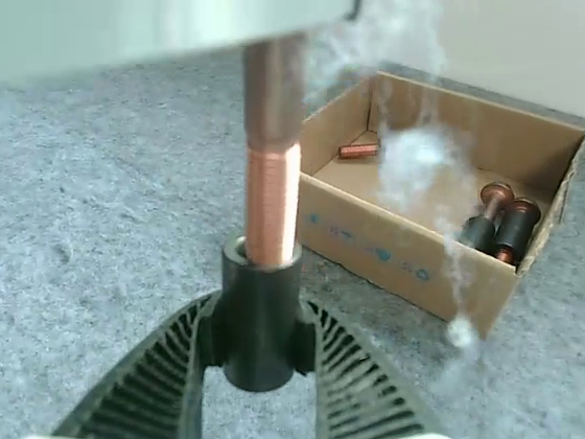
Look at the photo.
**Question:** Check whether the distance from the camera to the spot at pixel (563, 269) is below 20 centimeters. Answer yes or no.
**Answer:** No.

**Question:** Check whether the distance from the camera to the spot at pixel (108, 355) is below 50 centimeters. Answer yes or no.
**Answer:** Yes.

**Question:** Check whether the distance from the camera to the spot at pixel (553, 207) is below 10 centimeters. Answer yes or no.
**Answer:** No.

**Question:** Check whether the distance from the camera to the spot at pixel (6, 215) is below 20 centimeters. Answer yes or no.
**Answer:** No.

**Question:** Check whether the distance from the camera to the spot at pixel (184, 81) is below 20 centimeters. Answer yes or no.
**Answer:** No.

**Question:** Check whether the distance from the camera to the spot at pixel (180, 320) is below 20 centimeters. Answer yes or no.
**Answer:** Yes.

